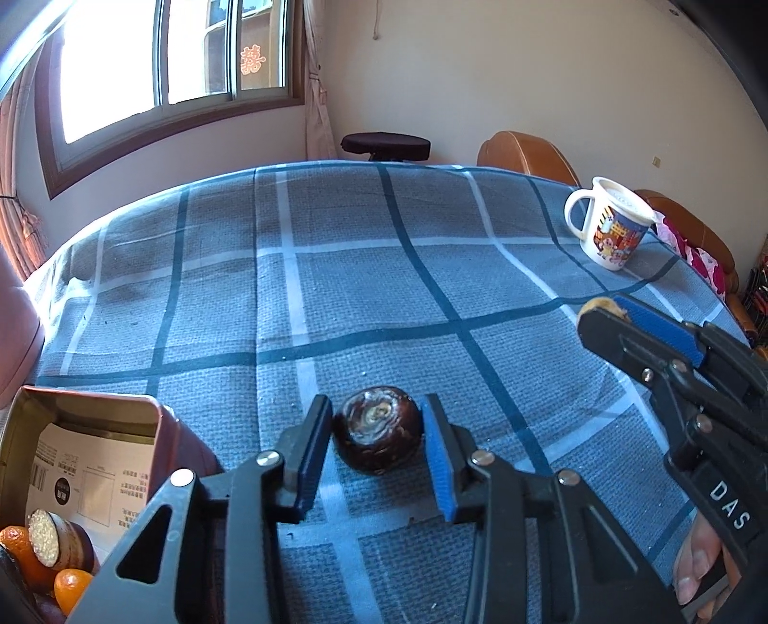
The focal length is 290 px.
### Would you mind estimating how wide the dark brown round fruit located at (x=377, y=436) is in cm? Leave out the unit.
3.8

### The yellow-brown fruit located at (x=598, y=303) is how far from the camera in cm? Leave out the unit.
10.1

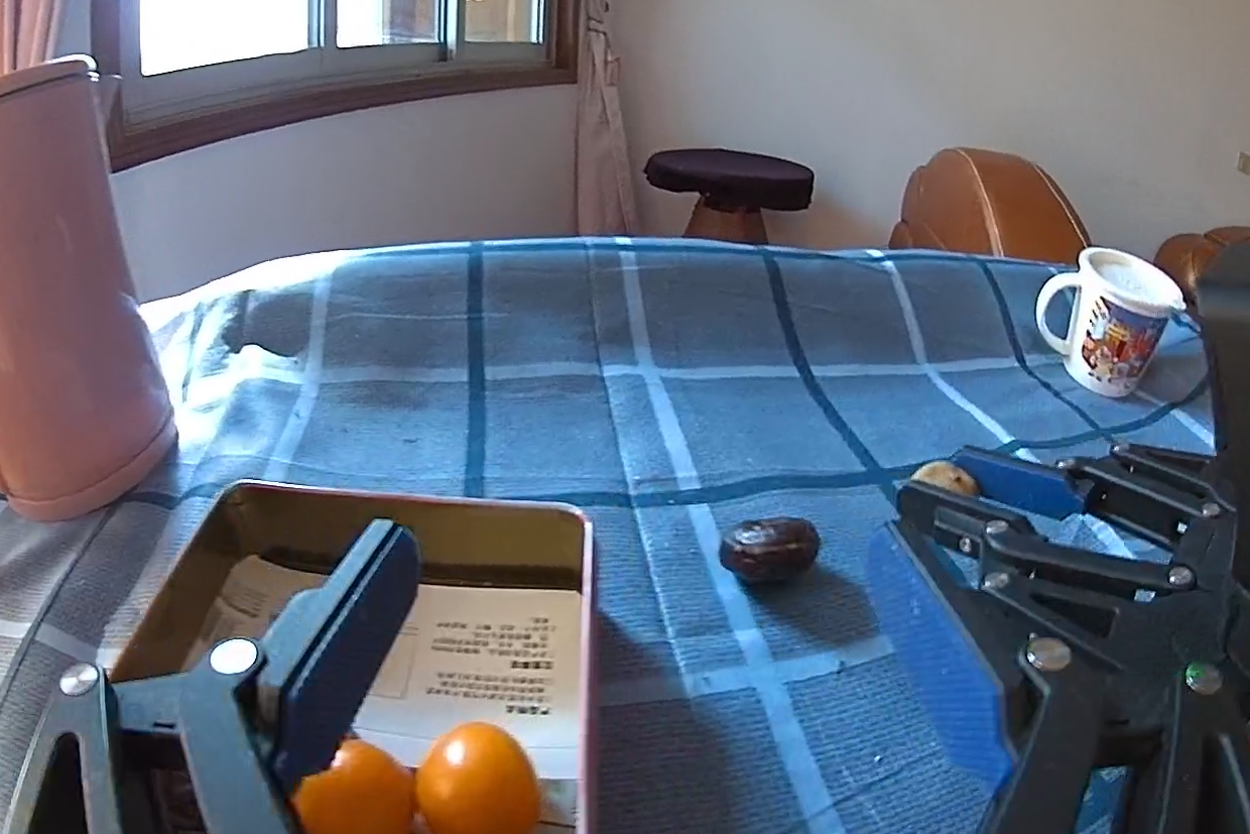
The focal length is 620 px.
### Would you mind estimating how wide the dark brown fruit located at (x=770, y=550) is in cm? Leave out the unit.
4.1

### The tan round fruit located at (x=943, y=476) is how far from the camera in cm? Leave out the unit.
20.3

